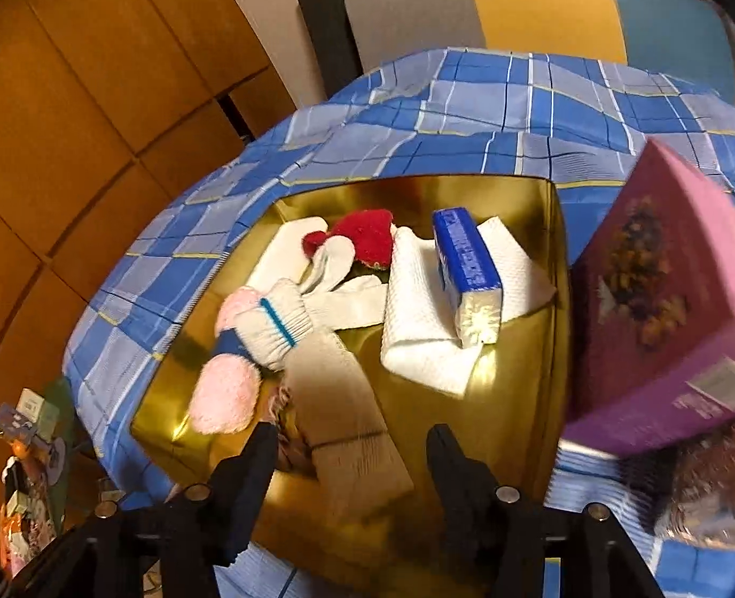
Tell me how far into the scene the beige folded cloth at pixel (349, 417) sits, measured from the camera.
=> 0.177 metres
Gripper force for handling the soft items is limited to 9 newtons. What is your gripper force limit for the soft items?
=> The limit is 9 newtons.
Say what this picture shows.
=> A gold-coloured tray holding cloths, a knitted glove and a small blue-and-white pack sits on a blue checked cloth, with black gripper fingers in front of it.
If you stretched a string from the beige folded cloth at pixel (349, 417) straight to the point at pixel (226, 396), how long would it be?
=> 0.094 metres
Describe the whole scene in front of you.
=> Your black gripper fingers reach over a shiny gold tray that holds a white textured cloth, a knitted glove, a blue-and-white pack and other soft items. The tray rests on a blue checked cloth, with a pink and purple box to its right. Brown panelling is on the left, and grey, yellow and teal surfaces are at the back.
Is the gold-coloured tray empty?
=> No, it holds several items.
